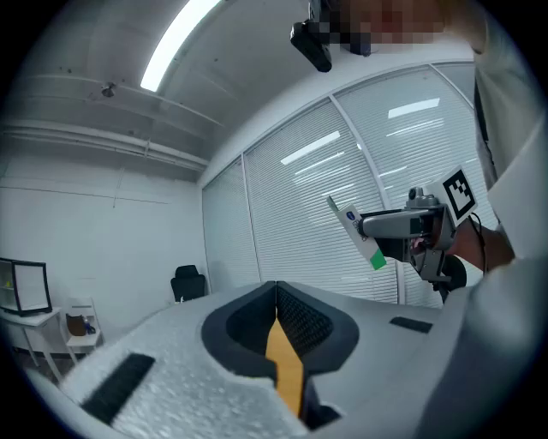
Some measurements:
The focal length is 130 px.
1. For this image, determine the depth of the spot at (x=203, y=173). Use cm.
Roughly 202.1 cm.
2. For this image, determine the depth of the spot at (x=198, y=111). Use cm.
Roughly 161.6 cm.
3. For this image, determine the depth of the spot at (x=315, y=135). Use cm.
Roughly 90.7 cm.
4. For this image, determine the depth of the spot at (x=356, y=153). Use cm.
Roughly 72.8 cm.
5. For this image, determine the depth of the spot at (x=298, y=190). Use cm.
Roughly 98.2 cm.
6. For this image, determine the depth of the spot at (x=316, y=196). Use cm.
Roughly 89.3 cm.
